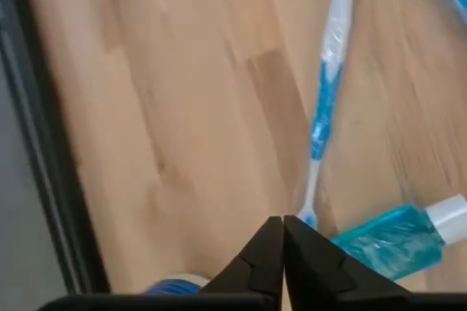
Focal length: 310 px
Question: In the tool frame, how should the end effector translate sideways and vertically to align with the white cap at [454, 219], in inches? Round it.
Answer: It's 4 in to the right and 1 in down.

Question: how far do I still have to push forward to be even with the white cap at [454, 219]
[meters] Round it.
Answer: About 0.05 m, forward only.

